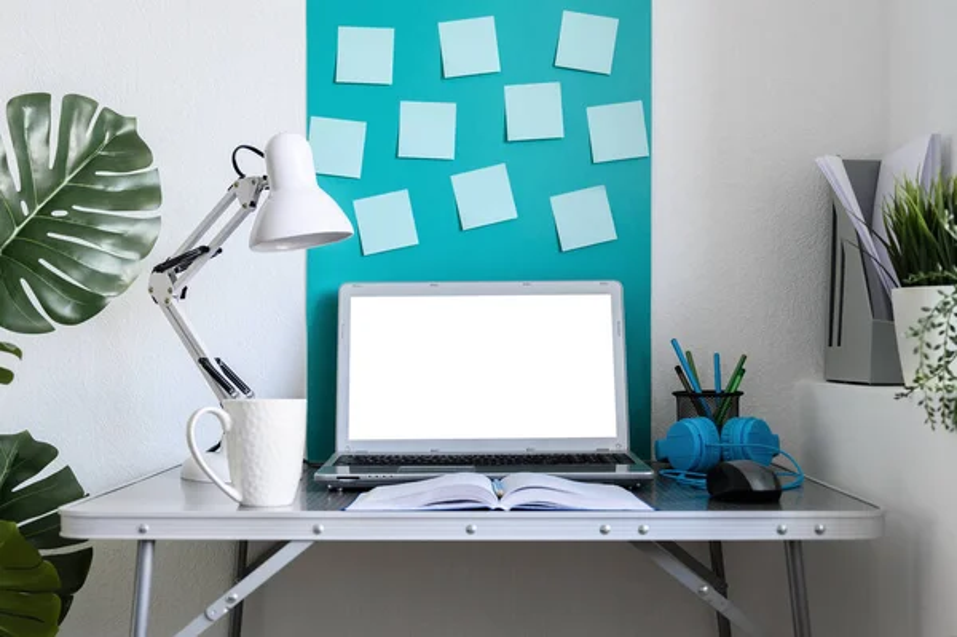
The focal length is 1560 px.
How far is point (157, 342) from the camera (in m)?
2.111
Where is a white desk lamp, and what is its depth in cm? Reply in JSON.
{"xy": [268, 235], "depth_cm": 171.8}
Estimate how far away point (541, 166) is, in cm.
210.8
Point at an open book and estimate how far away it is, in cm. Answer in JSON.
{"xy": [500, 495], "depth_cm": 169.4}
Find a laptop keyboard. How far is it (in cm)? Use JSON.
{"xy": [492, 460], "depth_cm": 193.6}
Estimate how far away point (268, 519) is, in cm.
161.6
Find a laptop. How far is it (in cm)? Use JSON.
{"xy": [480, 383], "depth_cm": 200.2}
